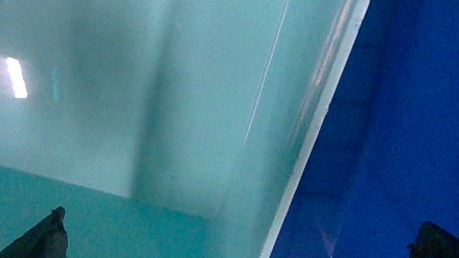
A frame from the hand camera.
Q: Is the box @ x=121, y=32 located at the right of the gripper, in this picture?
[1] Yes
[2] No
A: [2]
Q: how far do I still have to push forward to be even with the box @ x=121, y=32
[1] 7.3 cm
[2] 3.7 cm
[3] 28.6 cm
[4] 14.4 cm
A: [4]
